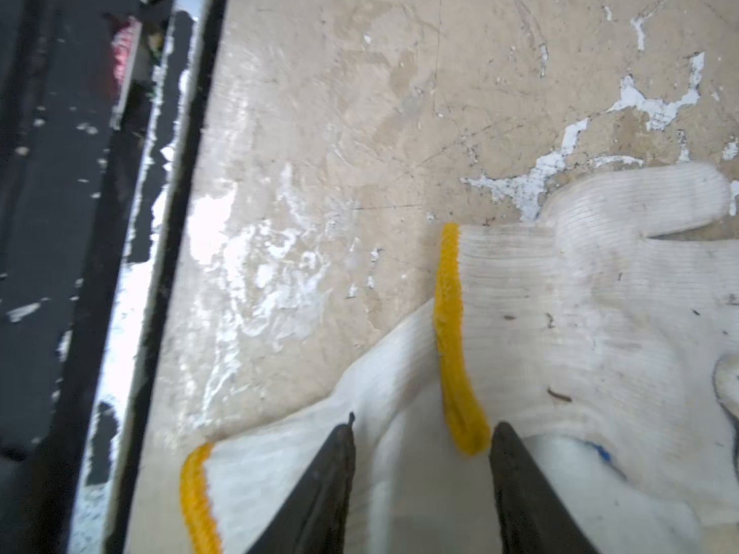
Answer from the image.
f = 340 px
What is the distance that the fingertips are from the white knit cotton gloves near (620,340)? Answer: 8.8 cm.
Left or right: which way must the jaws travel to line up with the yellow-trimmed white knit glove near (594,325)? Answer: Right.
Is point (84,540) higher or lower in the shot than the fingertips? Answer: Lower.
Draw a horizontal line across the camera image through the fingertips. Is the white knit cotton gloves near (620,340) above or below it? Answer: Above.
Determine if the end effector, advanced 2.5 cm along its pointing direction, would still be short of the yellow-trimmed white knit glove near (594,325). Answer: Yes.
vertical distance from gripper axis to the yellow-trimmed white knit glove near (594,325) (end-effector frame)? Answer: 0.4 cm up.
